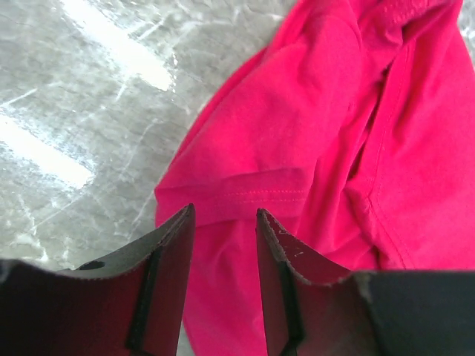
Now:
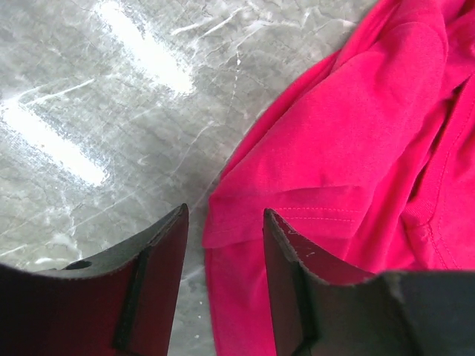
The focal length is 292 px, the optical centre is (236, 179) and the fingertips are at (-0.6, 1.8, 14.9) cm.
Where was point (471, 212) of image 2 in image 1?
[407, 184]
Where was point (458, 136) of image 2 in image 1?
[391, 115]
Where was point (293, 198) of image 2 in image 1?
[238, 184]
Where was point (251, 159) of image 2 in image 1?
[189, 152]
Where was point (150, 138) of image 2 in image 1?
[98, 139]
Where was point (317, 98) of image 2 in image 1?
[243, 90]
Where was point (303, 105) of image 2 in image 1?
[231, 98]
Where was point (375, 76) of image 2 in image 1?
[298, 67]
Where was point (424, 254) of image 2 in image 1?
[367, 225]
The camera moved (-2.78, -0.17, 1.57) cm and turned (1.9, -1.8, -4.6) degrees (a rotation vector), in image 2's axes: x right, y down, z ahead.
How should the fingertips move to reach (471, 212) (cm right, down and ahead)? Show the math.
Match in image 1: (407, 184)
Lens distortion: small
Corrected for the turn = (407, 184) rotated by (-1.9, 1.8, 4.6) degrees = (419, 208)
Parallax in x = 419 - 471 = -52 px
Pixels from centre = 419 - 236 = 183 px
Depth = (focal length * move right - pixels from centre * move ahead) / parallax = (292 * (-2.78) - 183 * 1.57) / (-52) = (-811.76 - 287.31) / (-52) = -1099.07 / (-52) = 21.1 cm
Right of the camera ≈ 17.3 cm
Down from the camera ≈ 2.4 cm
Offset = (right, down, depth) - fingertips = (17.3, 2.4, 21.1) - (-0.6, 1.8, 14.9) = (17.9, 0.6, 6.2) cm
Is that point where the fingertips would close? no
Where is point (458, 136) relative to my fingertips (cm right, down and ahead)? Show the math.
Match in image 1: (391, 115)
Lens distortion: small
Corrected for the turn = (391, 115) rotated by (-1.9, 1.8, 4.6) degrees = (406, 137)
Parallax in x = 406 - 458 = -52 px
Pixels from centre = 406 - 236 = 170 px
Depth = (focal length * move right - pixels from centre * move ahead) / parallax = (292 * (-2.78) - 170 * 1.57) / (-52) = (-811.76 - 266.9) / (-52) = -1078.66 / (-52) = 20.7 cm
Right of the camera ≈ 16.0 cm
Down from the camera ≈ -3.1 cm
Offset = (right, down, depth) - fingertips = (16.0, -3.1, 20.7) - (-0.6, 1.8, 14.9) = (16.6, -4.9, 5.8) cm
Is that point where the fingertips would close? no
